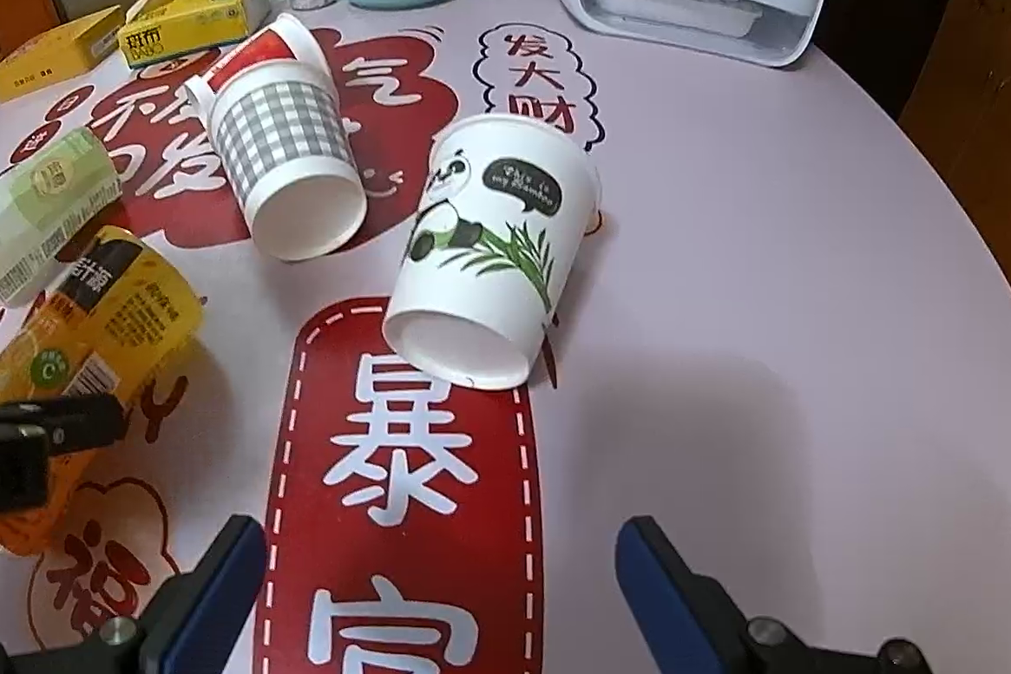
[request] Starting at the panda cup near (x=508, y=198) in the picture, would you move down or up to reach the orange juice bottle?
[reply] Down
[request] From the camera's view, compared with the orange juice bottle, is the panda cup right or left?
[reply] Right
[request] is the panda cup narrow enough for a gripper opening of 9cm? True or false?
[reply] True
